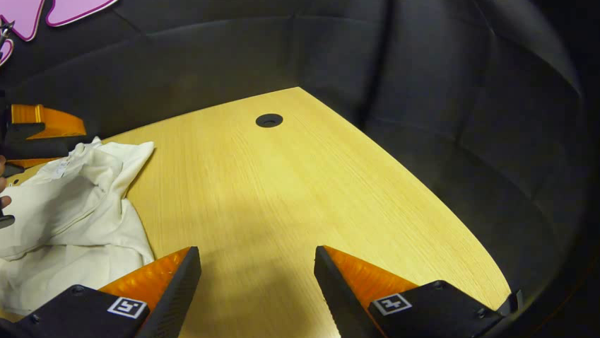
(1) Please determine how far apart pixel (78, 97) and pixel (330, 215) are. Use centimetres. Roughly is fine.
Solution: 53 cm
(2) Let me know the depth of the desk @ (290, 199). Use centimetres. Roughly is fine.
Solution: 29 cm
